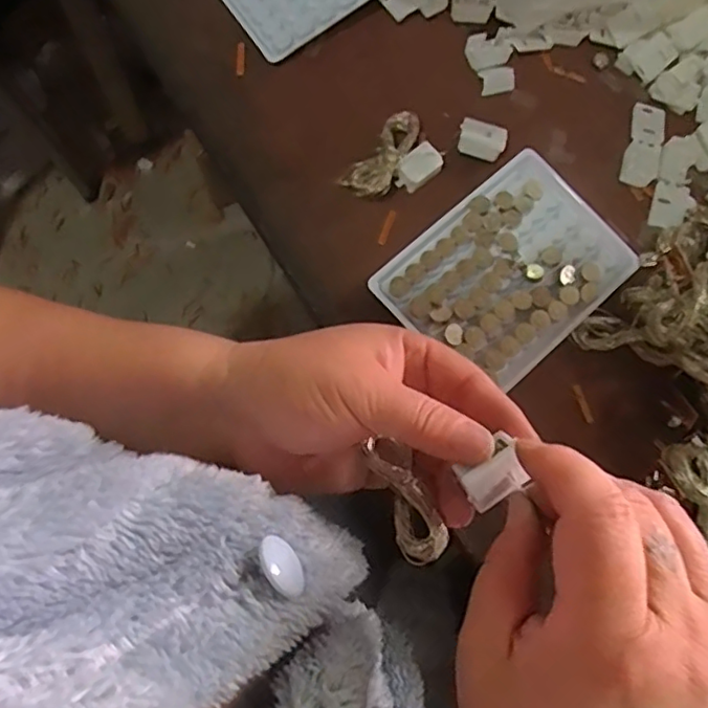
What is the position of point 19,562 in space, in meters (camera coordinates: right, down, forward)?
(-0.086, 0.054, 0.157)

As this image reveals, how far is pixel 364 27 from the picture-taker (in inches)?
15.20

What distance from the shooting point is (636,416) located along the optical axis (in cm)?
33.9

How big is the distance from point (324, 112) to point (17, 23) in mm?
1016

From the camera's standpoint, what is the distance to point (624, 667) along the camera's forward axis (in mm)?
155

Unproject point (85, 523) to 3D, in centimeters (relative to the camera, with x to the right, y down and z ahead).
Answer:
(-7.6, 4.8, 17.3)

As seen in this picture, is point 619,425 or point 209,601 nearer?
point 209,601

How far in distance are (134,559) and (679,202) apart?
0.360 m

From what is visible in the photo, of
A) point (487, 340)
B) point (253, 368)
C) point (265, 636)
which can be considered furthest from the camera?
point (487, 340)

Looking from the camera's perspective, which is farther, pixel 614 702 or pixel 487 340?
pixel 487 340

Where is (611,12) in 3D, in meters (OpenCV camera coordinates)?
(0.167, -0.222, 0.398)

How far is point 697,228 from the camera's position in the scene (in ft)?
1.178

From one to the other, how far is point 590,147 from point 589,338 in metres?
0.130

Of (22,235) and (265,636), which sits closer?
(265,636)

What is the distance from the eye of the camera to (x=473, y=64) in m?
0.388

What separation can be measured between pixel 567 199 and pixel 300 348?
0.668ft

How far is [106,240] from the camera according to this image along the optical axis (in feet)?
3.676

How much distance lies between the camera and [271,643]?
0.192 meters

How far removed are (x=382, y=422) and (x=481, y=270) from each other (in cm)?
14.5

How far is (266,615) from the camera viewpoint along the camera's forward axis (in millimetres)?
194

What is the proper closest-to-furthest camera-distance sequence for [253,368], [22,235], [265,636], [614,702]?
[614,702], [265,636], [253,368], [22,235]

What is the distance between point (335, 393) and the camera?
23.1 centimetres

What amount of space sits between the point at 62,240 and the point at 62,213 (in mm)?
50
